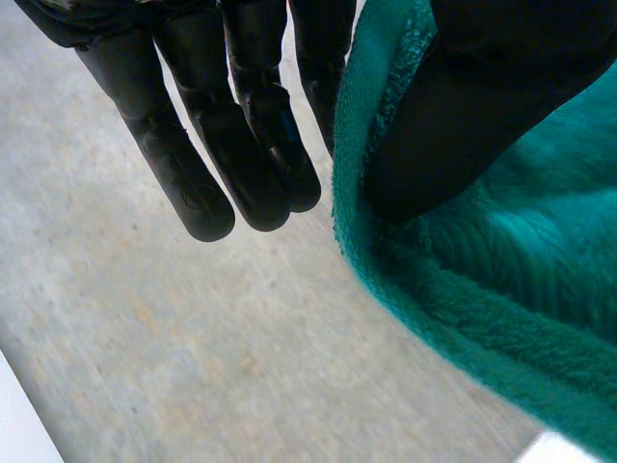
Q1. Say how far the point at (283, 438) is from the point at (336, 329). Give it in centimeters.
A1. 19.8 cm.

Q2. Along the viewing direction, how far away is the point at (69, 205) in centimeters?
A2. 72.2 cm.

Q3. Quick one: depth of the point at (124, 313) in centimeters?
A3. 67.2 cm.

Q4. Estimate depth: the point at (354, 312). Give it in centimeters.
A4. 68.2 cm.

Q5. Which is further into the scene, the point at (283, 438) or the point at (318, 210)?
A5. The point at (318, 210).

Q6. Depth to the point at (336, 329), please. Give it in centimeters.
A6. 67.2 cm.

